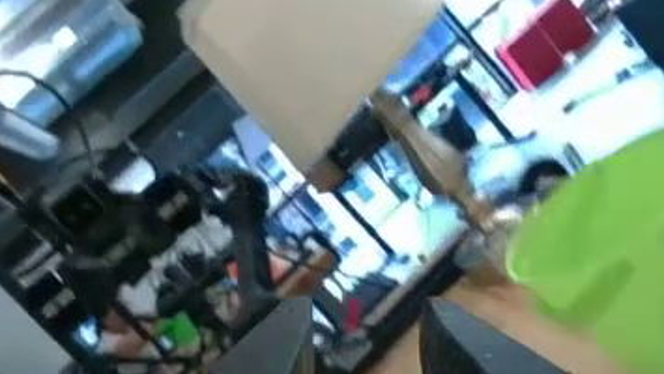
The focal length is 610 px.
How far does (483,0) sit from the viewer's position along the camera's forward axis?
3.694m

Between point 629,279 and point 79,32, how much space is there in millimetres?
3760

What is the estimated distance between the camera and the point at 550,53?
3.608 metres

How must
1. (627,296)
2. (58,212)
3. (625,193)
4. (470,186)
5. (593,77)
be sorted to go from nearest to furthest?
(627,296) → (625,193) → (58,212) → (470,186) → (593,77)

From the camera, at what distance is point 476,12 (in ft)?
12.156

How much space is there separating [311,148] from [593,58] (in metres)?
3.416

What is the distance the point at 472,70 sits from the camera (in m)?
3.742

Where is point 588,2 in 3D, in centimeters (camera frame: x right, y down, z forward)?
(145.7, -104.3, 353.8)

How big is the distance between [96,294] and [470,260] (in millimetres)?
418

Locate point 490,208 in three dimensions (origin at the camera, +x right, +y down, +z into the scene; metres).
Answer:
(0.188, 0.026, 0.723)

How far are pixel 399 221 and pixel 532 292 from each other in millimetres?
3111

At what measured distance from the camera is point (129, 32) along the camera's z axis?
3726 mm

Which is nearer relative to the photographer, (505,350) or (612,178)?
(505,350)

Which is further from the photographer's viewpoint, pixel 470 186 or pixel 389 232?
pixel 389 232

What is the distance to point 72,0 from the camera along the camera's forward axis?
3269 millimetres

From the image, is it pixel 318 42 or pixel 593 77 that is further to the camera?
pixel 593 77

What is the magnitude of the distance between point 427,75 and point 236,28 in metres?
3.248

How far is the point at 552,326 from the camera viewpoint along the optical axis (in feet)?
1.719

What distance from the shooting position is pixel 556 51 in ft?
11.805

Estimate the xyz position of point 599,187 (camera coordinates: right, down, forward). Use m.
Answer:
(0.192, 0.001, 0.439)

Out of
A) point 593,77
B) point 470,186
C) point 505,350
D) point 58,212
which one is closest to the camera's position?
point 505,350

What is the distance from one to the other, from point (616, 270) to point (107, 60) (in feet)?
12.756

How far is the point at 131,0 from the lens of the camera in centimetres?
376.5
